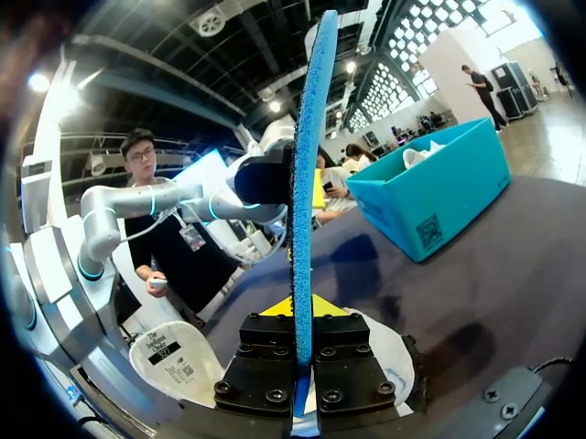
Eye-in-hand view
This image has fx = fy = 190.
which one is more distant the shoe at column 179, row 359 or the surface at column 217, row 88 -> the surface at column 217, row 88
I'd like the distance from the camera to the surface at column 166, row 310. Measure in meters. A rough figure will do. -> 2.2 m
does the camera sit more than 3.7 m from the surface at column 159, row 315
Return a boolean. -> false
Please verify whether the lens is less than 0.99 m from the surface at column 171, row 315. Return a boolean. -> false
I want the one farther from the camera, the surface at column 266, row 75 or the surface at column 207, row 363. -> the surface at column 266, row 75
